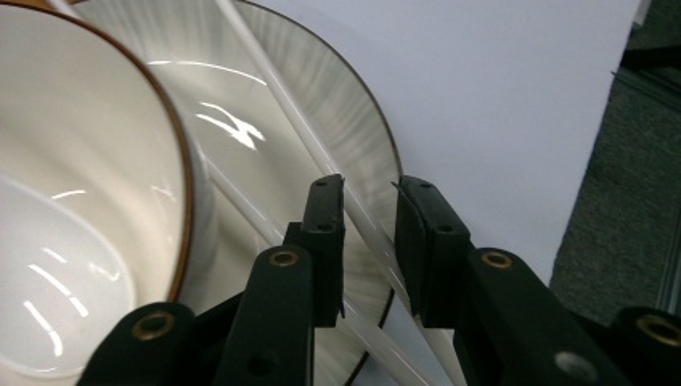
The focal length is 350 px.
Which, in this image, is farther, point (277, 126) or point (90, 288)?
point (277, 126)

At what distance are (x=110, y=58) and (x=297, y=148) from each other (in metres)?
0.075

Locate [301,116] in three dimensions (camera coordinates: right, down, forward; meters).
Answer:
(-0.016, -0.032, 0.146)

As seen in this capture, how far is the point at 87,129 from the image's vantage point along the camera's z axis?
0.115 metres

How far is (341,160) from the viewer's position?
140mm

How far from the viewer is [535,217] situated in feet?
0.513

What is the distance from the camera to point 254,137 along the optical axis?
0.150m

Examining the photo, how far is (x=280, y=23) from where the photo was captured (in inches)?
5.60

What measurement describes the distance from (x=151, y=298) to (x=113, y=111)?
60 millimetres

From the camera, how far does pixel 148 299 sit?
11.3cm

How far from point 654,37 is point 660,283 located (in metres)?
0.741

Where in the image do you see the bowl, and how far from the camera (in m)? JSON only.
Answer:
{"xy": [97, 185], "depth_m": 0.123}

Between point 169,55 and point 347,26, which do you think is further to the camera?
point 347,26

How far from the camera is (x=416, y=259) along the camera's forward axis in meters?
0.083

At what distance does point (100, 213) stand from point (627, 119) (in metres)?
1.224

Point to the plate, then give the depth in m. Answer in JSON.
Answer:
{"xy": [354, 121], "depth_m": 0.136}

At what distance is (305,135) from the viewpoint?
145 millimetres

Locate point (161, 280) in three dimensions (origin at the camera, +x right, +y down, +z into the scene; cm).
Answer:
(-5.9, 2.9, 11.6)

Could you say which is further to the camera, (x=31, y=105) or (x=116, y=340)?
(x=31, y=105)
